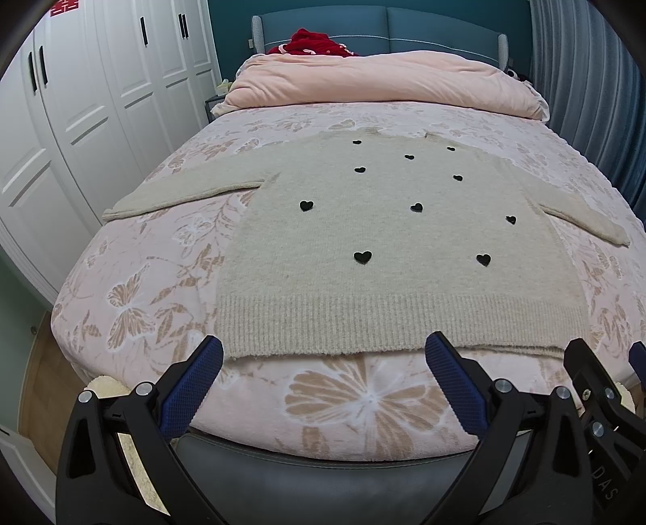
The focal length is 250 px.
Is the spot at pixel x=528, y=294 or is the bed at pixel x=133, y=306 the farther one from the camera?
the bed at pixel x=133, y=306
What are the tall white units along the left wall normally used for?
They are normally used for storing clothes and other belongings.
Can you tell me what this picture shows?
A cream sweater with dark heart shapes lies spread out on a pink patterned bed in a bedroom, with black gripper jaws in the foreground.
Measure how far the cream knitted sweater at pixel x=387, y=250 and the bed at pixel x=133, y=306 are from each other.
13 in
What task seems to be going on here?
Probably folding a sweater
